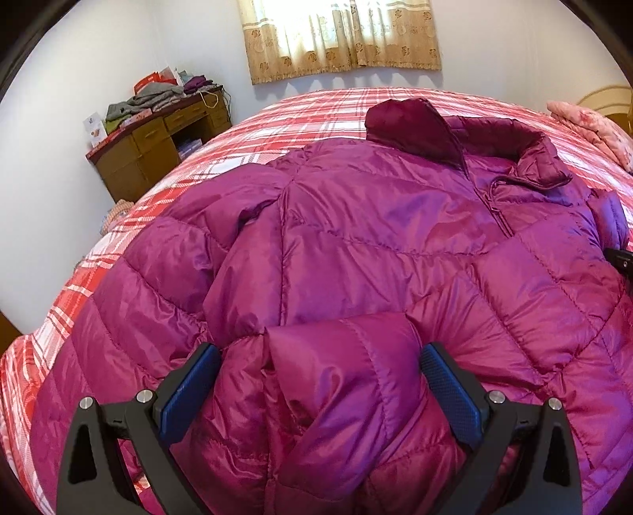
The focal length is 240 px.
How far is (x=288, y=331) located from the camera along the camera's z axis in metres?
0.09

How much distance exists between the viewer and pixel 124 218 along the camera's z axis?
0.30 metres

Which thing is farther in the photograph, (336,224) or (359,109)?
(359,109)

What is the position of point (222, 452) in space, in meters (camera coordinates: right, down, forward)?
(-0.039, 0.074, 0.074)

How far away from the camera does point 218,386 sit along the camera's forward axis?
0.298 ft

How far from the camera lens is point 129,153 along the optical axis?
1.04 m

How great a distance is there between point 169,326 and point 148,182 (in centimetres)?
157.8

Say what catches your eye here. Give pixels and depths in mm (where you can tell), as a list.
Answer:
- curtained window (341, 35)
- wooden desk (154, 150): 1116 mm
- large magenta puffer jacket (376, 245): 129 mm

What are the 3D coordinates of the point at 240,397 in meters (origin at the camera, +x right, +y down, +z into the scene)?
(-0.031, 0.049, 0.083)

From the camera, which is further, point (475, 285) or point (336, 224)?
point (336, 224)

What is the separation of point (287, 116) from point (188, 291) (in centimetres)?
58.5

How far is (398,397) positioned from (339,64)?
80.81 inches

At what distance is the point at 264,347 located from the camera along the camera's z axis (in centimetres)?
9.3

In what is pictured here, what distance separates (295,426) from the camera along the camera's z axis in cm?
7.6

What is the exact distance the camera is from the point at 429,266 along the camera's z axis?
0.12 meters

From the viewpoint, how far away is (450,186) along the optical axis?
16.3 centimetres

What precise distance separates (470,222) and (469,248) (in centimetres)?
2.4

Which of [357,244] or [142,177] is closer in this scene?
[357,244]
